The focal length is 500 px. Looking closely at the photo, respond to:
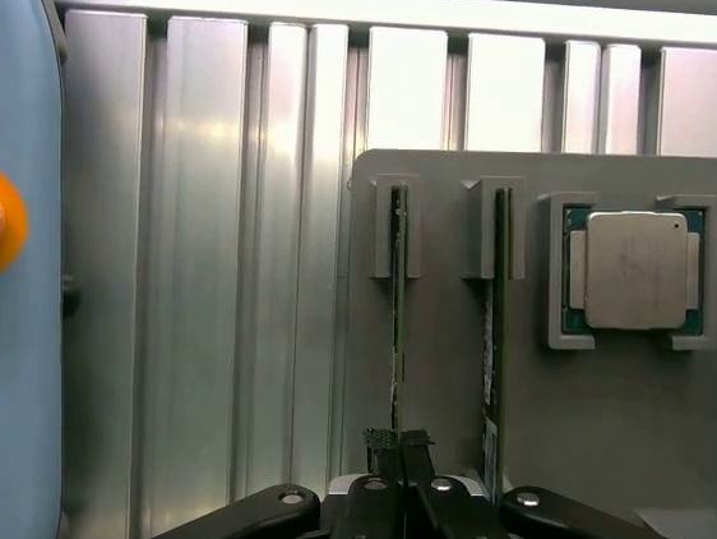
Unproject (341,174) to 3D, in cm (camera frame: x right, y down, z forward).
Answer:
(-0.7, -3.8, 20.3)

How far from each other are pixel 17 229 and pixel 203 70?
0.091 m

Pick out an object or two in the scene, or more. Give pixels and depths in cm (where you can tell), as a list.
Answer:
- grey holder (607, 411): 19.2 cm
- ram (401, 296)
- twin stick (496, 321): 17.5 cm

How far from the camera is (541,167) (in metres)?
0.195

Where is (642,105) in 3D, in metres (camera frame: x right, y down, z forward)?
(0.119, -0.069, 0.207)

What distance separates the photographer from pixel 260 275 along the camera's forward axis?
0.665 feet

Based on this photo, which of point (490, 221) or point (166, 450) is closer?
point (490, 221)

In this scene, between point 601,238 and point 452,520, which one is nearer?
point 452,520

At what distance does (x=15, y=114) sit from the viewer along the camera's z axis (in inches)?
6.42

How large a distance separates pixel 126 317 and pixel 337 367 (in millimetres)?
86

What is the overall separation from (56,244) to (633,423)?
222 millimetres

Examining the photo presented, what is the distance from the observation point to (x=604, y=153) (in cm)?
20.2

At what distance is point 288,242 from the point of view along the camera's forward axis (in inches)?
7.99

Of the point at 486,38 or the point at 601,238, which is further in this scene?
the point at 486,38

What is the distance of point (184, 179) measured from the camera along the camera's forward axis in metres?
0.203

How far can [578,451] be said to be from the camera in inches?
7.56

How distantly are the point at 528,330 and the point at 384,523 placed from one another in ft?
0.400

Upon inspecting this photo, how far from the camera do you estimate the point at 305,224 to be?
20.2cm
